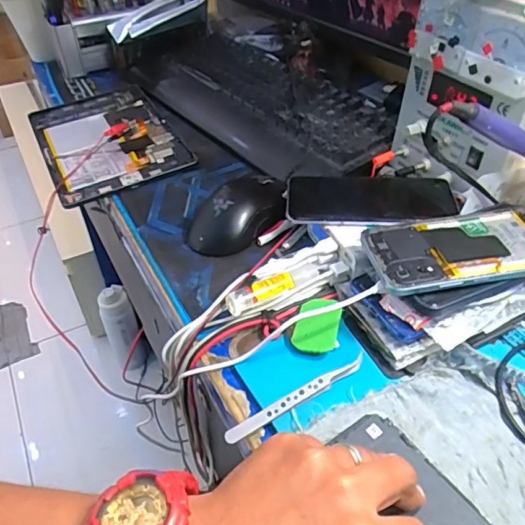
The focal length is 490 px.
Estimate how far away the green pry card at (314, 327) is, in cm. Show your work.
Endpoints: (315, 298), (315, 354)
Real span ~ 4.5 cm
Apparent span = 354 - 298 = 56 px
Distance from the camera = focal length * real span / apparent span = 490 * 4.5 / 56 = 39.4 cm
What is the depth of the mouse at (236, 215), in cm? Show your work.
Endpoints: (194, 250), (280, 181)
Real span ~ 11.4 cm
Apparent span = sqrt((280 - 194)**2 + (250 - 181)**2) = 110 px
Distance from the camera = focal length * real span / apparent span = 490 * 11.4 / 110 = 50.8 cm
